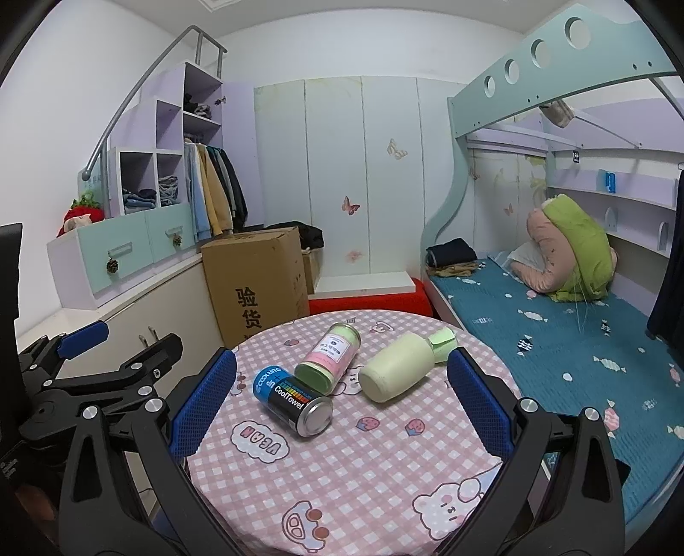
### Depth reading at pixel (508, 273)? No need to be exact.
153 cm.

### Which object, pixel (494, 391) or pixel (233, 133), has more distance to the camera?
Pixel (233, 133).

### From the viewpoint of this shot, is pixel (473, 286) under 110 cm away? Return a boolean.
False

